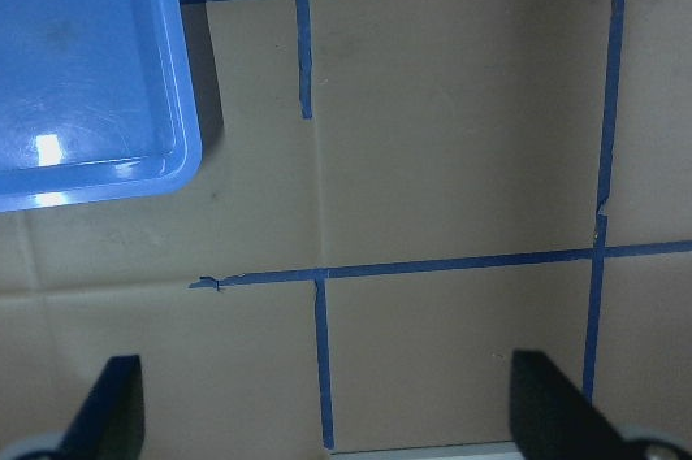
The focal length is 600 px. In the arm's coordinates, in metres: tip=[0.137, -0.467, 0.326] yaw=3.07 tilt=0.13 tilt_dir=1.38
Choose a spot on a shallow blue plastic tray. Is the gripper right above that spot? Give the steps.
Shallow blue plastic tray: at (25, 83)
Where the gripper would land: (300, 129)
Error right in the picture: about -0.215 m
Error up in the picture: about 0.041 m
Picture right, in the arm's axes = (cos(yaw), sin(yaw)) = (cos(3.07), sin(3.07)) = (-0.997, 0.072)
Picture up, in the arm's axes = (-sin(yaw), cos(yaw)) = (-0.072, -0.997)
Move = error right * picture right + error up * picture up = -0.215 * (-0.997, 0.072) + 0.041 * (-0.072, -0.997) = (0.211, -0.056) m
Goal = tip + move = (0.137, -0.467) + (0.211, -0.056) = (0.348, -0.523) m
Length of the move = sqrt(0.211^2 + (-0.056)^2) = 0.218 m
Lined up (within 0.02 m)? 0.218 >= 0.02, so no
